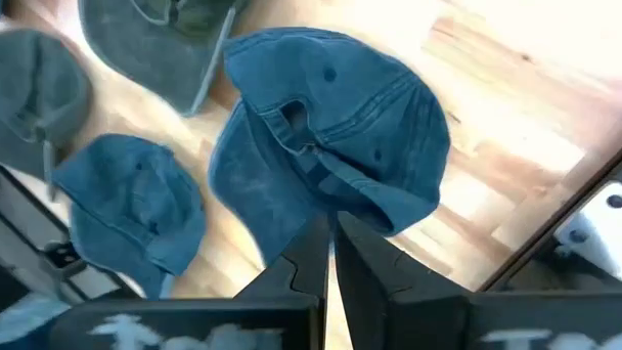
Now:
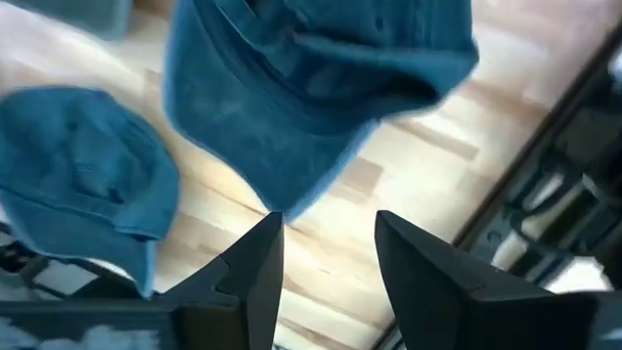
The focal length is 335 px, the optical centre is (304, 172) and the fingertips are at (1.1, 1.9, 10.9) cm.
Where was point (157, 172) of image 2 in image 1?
[190, 218]
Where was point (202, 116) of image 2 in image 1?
[234, 186]
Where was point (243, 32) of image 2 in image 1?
[278, 136]
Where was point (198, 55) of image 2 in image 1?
[242, 144]
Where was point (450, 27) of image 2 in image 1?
[427, 172]
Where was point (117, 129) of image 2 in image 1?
[169, 179]
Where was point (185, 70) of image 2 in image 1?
[229, 152]
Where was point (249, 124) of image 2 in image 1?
[268, 201]
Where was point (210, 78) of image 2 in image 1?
[247, 161]
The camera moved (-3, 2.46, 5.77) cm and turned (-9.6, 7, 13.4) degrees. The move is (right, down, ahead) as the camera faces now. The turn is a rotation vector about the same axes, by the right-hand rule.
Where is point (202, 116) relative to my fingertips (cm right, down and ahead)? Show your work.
Same point in image 1: (234, 186)
Lens distortion: small
With the camera's turn undone = (234, 186) rotated by (9.6, -7, -13.4) degrees = (189, 151)
Shift in y = 151 - 116 = 35 px
Pixels from centre = 151 - 172 = -21 px
Depth = (focal length * move down - pixels from centre * move ahead) / shift = (335 * 2.46 - (-21) * 5.77) / 35 = (824.1 - (-121.17)) / 35 = 945.27 / 35 = 27.0 cm
Right of the camera = (x - centre x) * depth / focal length = (202 - 304) * 27.0 / 335 = -8.2 cm
Down from the camera = (y - centre y) * depth / focal length = (116 - 172) * 27.0 / 335 = -4.5 cm
Offset = (right, down, depth) - fingertips = (-8.2, -4.5, 27.0) - (1.1, 1.9, 10.9) = (-9.3, -6.4, 16.1) cm
If I closed now, would that point be between the fingertips? no
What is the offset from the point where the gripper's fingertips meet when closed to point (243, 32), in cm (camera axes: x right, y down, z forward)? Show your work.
Same point in image 1: (278, 136)
Lens distortion: small
With the camera's turn undone = (278, 136) rotated by (9.6, -7, -13.4) degrees = (220, 89)
Shift in y = 89 - 32 = 57 px
Pixels from centre = 89 - 172 = -83 px
Depth = (focal length * move down - pixels from centre * move ahead) / shift = (335 * 2.46 - (-83) * 5.77) / 57 = (824.1 - (-478.91)) / 57 = 1303.01 / 57 = 22.9 cm
Right of the camera = (x - centre x) * depth / focal length = (243 - 304) * 22.9 / 335 = -4.2 cm
Down from the camera = (y - centre y) * depth / focal length = (32 - 172) * 22.9 / 335 = -9.6 cm
Offset = (right, down, depth) - fingertips = (-4.2, -9.6, 22.9) - (1.1, 1.9, 10.9) = (-5.3, -11.5, 12.0) cm
If I closed now, would that point be between the fingertips? no
